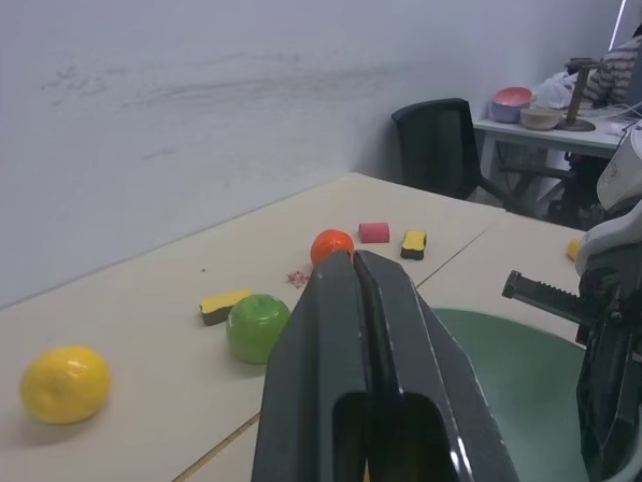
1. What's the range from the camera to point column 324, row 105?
Around 86.3 cm.
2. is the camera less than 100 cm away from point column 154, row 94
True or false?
True.
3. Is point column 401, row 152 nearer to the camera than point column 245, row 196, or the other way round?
Point column 245, row 196.
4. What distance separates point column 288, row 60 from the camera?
Around 76.8 cm.
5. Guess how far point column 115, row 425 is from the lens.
Around 36.2 cm.
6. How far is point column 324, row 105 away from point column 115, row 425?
Around 68.8 cm.
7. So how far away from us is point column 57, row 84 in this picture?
Around 51.7 cm.
